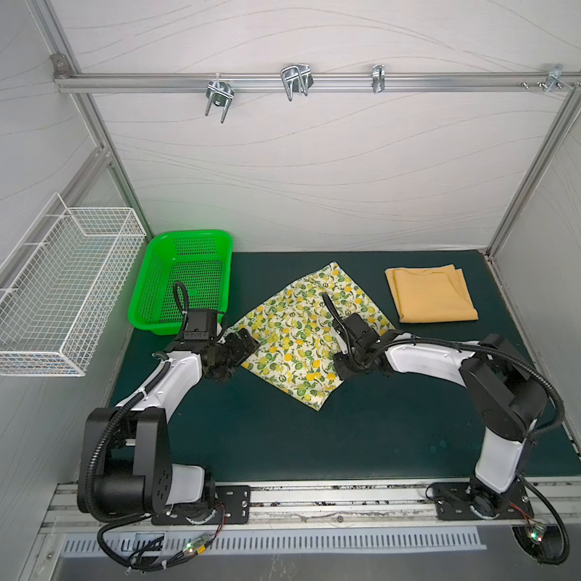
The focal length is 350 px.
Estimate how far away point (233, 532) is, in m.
0.727
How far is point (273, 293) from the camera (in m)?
1.129
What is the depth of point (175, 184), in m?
1.049
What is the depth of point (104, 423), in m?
0.434
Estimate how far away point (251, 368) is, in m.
0.947
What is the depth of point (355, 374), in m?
0.873
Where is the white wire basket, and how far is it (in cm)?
(41, 312), 69.0 cm
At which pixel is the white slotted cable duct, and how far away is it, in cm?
(222, 539), 71.5 cm
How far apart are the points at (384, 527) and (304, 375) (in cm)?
37.0
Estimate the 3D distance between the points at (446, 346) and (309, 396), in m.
0.409
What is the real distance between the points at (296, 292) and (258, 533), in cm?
62.6
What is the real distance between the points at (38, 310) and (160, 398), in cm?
39.3
